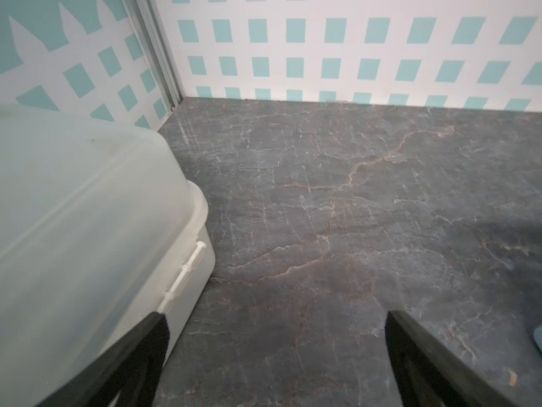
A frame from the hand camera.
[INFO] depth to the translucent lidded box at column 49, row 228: 0.08 metres
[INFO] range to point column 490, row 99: 0.36 metres
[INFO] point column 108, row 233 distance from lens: 0.10 metres
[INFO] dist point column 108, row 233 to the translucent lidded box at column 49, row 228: 0.02 metres
